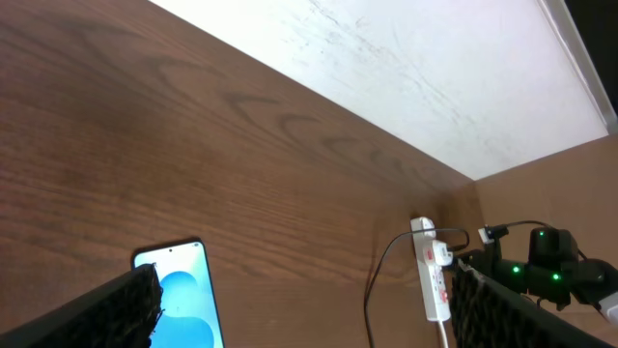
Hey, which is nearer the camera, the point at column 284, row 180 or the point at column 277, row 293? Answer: point at column 277, row 293
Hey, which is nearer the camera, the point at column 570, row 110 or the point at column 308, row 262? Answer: point at column 308, row 262
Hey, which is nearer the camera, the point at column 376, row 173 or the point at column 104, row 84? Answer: point at column 104, row 84
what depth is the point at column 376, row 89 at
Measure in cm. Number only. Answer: 62
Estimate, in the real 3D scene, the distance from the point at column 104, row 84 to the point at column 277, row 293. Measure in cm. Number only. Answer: 32
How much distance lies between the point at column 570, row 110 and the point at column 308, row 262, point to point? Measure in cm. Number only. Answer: 70
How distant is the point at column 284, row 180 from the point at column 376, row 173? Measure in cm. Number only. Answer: 25
